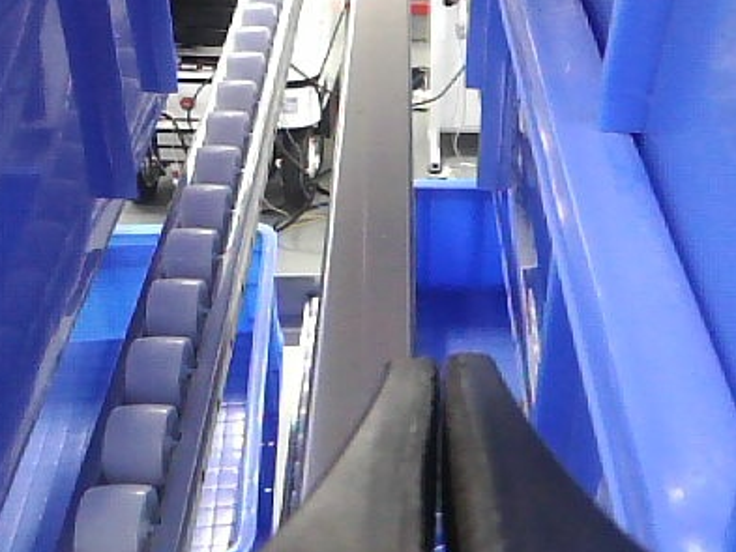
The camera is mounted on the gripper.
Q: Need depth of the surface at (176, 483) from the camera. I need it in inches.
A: 14.5in
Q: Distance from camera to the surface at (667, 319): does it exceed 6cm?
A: yes
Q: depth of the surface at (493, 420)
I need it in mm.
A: 98mm
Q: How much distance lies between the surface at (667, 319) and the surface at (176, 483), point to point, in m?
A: 0.263m
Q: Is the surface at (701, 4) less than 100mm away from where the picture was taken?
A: no
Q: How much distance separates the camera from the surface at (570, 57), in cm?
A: 22.8cm
